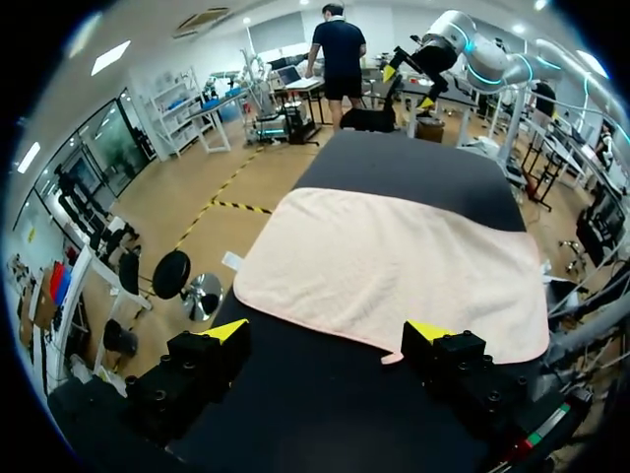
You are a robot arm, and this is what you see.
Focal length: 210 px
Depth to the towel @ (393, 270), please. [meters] Around 0.371 m.
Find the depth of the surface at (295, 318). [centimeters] Around 34.0 cm.
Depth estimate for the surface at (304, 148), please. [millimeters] Around 2048 mm.
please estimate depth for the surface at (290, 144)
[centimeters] Around 215.1 cm.
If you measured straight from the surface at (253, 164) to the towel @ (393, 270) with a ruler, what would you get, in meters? Around 2.051 m.
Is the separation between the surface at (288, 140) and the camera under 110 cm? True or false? False.
